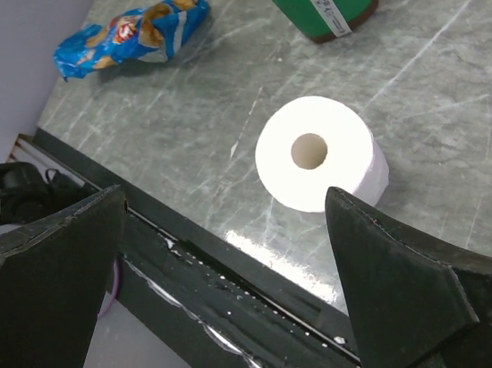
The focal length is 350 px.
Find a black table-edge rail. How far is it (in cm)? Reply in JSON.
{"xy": [278, 323], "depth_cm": 39.8}
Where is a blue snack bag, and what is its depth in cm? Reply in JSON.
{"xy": [151, 33], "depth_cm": 47.9}
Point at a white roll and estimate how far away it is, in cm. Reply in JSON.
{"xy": [316, 145], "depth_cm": 32.6}
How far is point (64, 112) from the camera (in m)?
0.722
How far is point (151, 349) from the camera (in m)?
0.469
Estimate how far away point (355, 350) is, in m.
0.355
